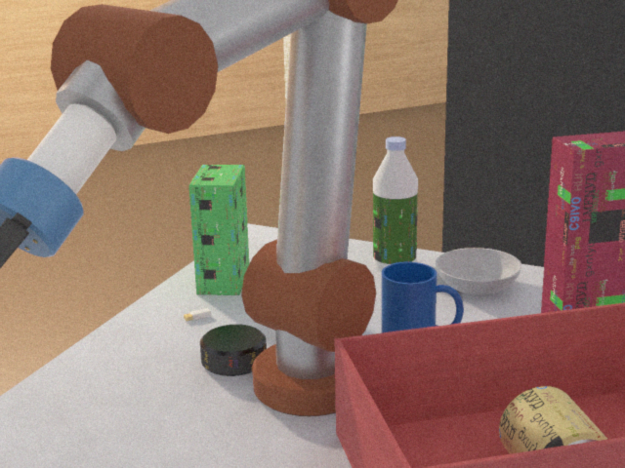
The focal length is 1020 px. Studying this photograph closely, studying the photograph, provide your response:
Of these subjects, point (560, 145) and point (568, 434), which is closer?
point (568, 434)

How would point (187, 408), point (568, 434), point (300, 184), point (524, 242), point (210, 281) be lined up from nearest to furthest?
point (568, 434)
point (300, 184)
point (187, 408)
point (210, 281)
point (524, 242)

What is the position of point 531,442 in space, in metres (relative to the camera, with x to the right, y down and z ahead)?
(0.217, 0.206, 1.005)

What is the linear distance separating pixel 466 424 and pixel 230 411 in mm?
275

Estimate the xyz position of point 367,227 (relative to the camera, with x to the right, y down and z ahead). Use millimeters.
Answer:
(186, -21, 3426)

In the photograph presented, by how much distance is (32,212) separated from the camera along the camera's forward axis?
33.76 inches

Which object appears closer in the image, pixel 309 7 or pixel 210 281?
pixel 309 7

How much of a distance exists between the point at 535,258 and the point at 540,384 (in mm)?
1324

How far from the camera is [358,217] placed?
3515 millimetres

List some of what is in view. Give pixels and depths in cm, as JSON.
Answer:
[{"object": "mug", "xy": [412, 297], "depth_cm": 129.6}, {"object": "box", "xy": [220, 229], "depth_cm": 147.0}]

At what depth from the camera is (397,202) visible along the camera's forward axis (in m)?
1.528

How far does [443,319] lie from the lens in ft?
4.656

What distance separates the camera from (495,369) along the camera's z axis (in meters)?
1.166

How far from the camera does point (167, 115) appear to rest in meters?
0.939

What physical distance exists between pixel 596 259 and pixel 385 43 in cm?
361.8

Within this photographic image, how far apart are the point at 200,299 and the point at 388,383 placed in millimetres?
440

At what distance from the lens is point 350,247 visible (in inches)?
65.96

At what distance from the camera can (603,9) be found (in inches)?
87.09
